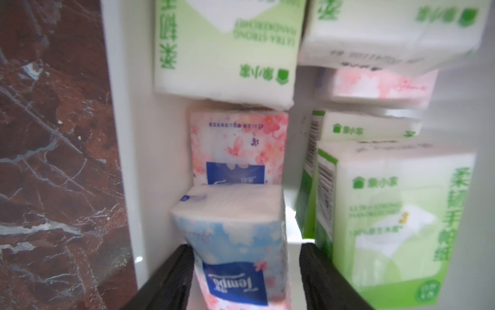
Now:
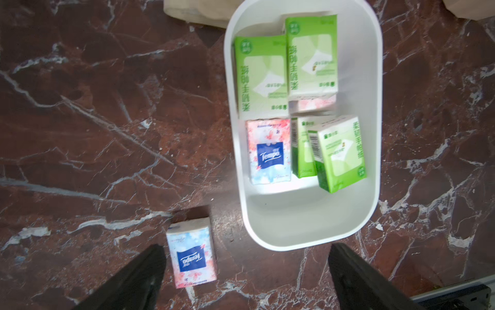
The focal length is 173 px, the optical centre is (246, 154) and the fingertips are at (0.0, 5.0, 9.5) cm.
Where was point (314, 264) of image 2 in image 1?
out of view
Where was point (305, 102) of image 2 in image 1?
[355, 75]
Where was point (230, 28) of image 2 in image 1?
out of view
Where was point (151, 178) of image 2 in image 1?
[45, 169]
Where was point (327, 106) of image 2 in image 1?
[409, 96]
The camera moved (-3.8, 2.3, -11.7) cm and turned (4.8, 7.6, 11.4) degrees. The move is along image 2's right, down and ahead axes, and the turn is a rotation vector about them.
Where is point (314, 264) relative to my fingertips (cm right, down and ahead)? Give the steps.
Same point in image 1: out of view, so can't triangulate
Depth by eye ≈ 28.4 cm
Right of the camera ≈ 11.3 cm
Down from the camera ≈ 16.9 cm
Offset = (right, down, depth) - fingertips = (11.3, 16.9, 28.4) - (0.0, 5.0, 9.5) = (11.3, 11.9, 18.9) cm
Would the fingertips close on that exact spot? no
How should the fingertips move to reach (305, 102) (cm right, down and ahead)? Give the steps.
Same point in image 1: (355, 75)
Lens distortion: small
Corrected for the turn = (355, 75) rotated by (-4.8, -7.6, -11.4) degrees = (308, 80)
Shift in y = 80 - 102 = -22 px
Pixels from centre = 80 - 154 = -74 px
Depth = (focal length · move down - pixels from centre · move ahead) / shift = (173 · 2.3 - (-74) · (-11.7)) / (-22) = (397.9 - 865.8) / (-22) = -467.9 / (-22) = 21.3 cm
Right of the camera ≈ 7.3 cm
Down from the camera ≈ -6.0 cm
Offset = (right, down, depth) - fingertips = (7.3, -6.0, 21.3) - (0.0, 5.0, 9.5) = (7.3, -11.0, 11.8) cm
Would the fingertips close on that exact spot? no
